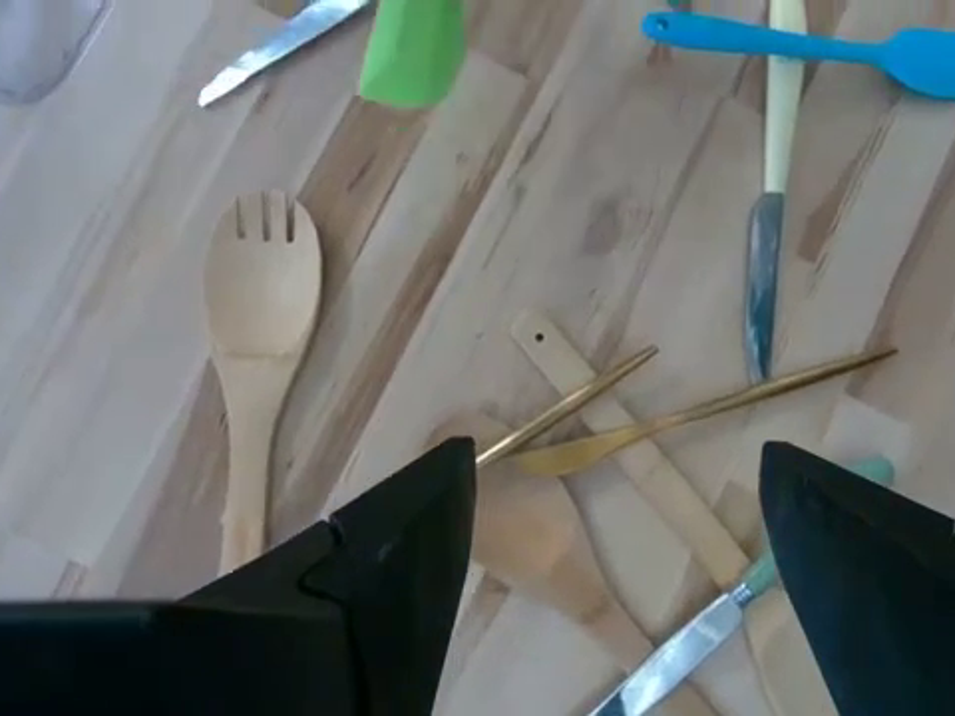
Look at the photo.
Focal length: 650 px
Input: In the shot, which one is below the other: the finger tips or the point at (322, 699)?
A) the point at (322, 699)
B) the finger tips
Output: A
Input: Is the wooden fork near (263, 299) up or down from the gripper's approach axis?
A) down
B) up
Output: A
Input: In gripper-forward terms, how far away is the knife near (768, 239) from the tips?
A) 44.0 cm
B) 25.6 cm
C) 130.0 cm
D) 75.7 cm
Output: B
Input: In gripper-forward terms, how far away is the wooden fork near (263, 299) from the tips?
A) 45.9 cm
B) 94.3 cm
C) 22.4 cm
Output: C
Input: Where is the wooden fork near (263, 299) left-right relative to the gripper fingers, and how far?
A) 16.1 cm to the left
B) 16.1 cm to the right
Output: A
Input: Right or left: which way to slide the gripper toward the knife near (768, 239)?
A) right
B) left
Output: A
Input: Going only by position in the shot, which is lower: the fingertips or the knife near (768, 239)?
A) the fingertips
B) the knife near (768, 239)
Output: A
